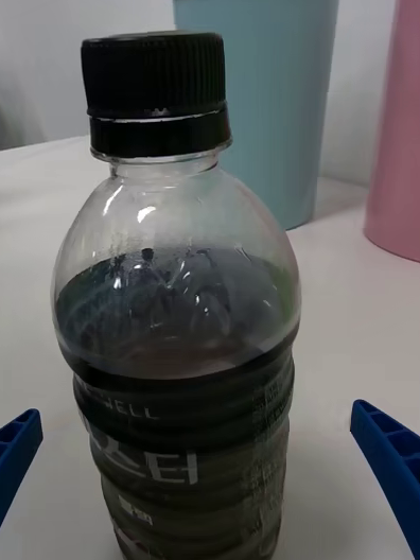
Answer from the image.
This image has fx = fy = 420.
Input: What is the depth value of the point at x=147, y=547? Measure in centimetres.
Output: 12.8 cm
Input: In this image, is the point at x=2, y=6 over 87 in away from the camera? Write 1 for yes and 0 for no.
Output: 0
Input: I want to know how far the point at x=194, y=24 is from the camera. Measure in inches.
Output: 14.6 in
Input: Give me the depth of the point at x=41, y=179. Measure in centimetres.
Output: 67.2 cm
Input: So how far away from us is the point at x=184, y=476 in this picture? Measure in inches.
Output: 4.1 in
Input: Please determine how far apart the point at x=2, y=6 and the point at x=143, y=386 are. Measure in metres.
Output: 1.599 m
